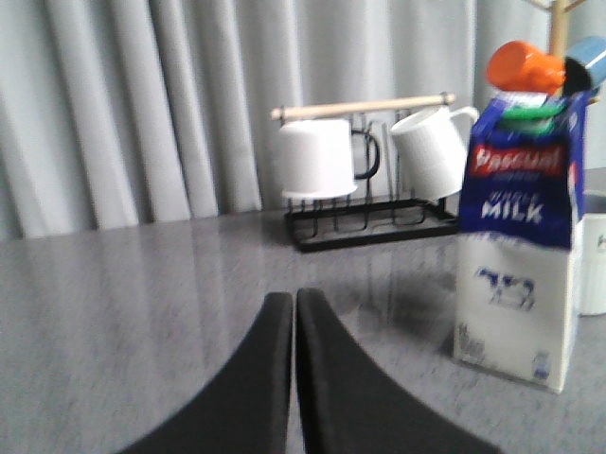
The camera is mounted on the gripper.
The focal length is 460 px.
* **depth reading for pixel (504,83):** 65 centimetres
* **sensor-to-pixel (81,375) distance:** 38 centimetres
* **distance from camera to pixel (229,250):** 61 centimetres
* **distance pixel (81,375) to pixel (229,250):** 26 centimetres
* **Distance (pixel (549,81), pixel (567,431)):** 48 centimetres
* **pixel (567,431) depth from viewpoint:** 30 centimetres
